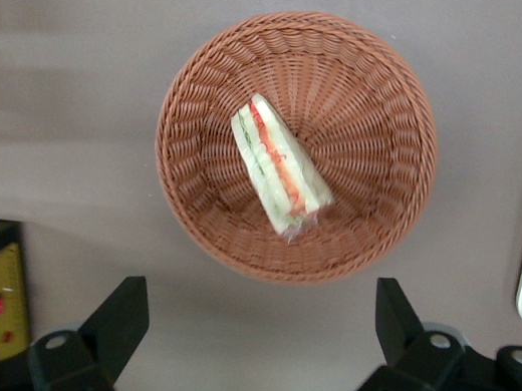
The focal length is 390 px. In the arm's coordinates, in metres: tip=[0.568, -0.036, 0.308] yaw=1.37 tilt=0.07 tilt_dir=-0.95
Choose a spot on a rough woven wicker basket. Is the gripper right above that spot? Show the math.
Rough woven wicker basket: at (371, 92)
Spot straight below the gripper: (290, 168)
Offset right in the picture: about 0.086 m
Offset up in the picture: about 0.062 m
Picture right, in the arm's axes = (cos(yaw), sin(yaw)) = (cos(1.37), sin(1.37)) = (0.199, 0.980)
Picture up, in the arm's axes = (-sin(yaw), cos(yaw)) = (-0.980, 0.199)
Move = offset right * picture right + offset up * picture up = 0.086 * (0.199, 0.980) + 0.062 * (-0.980, 0.199) = (-0.044, 0.097) m
New position = tip + move = (0.568, -0.036) + (-0.044, 0.097) = (0.524, 0.061) m
Length of the move = sqrt((-0.044)^2 + 0.097^2) = 0.107 m
Lined up (within 0.02 m)? 0.107 >= 0.02, so no
